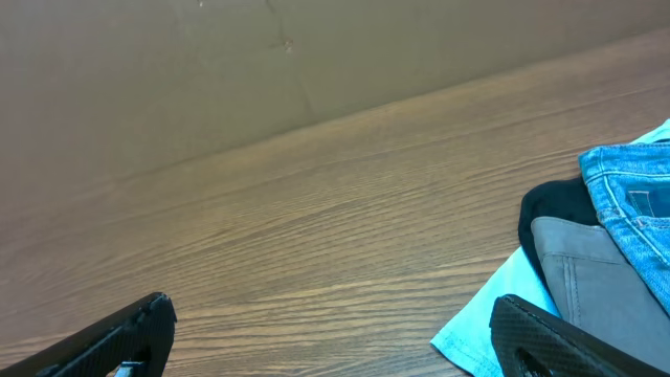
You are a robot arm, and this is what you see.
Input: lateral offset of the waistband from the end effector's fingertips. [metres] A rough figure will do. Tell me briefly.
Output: Roughly 0.25 m right.
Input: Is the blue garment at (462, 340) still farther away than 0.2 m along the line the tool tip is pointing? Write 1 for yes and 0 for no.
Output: 0
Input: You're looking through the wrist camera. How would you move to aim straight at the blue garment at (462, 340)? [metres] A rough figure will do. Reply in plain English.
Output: Needs 0.09 m right and 0.12 m down to point at the blue garment at (462, 340).
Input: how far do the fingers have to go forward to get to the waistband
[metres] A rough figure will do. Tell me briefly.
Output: Still 0.21 m.
